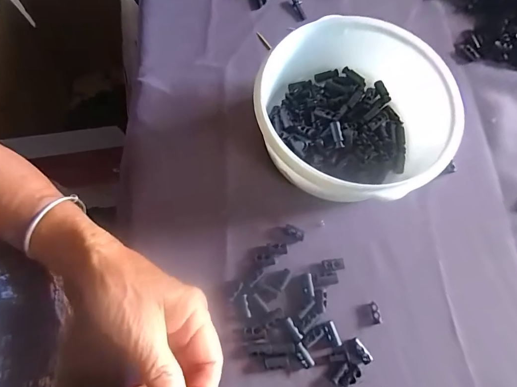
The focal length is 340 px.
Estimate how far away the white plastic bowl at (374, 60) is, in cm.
30.8
